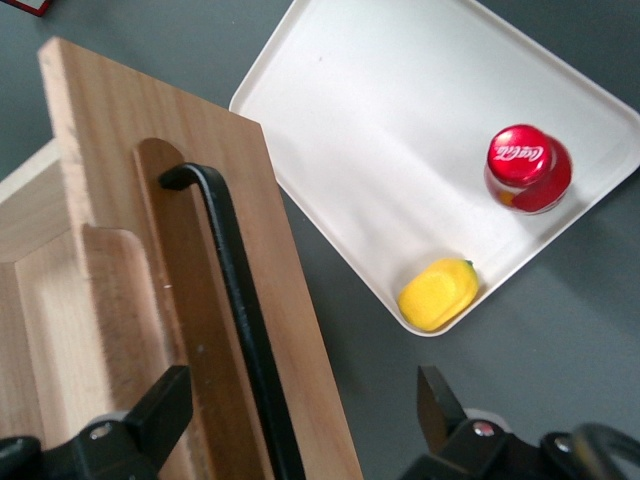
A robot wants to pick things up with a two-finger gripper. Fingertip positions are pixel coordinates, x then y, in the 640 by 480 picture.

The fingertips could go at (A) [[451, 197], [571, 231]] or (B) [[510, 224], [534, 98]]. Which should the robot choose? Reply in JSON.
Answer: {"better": "B", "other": "slips"}

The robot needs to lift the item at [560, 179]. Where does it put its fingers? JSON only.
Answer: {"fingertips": [[513, 226], [542, 97]]}

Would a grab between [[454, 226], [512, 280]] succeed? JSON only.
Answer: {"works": false, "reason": "misses"}

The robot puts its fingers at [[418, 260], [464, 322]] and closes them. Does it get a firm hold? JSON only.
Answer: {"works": true}

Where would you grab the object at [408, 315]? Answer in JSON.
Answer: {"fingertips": [[417, 262], [465, 319]]}

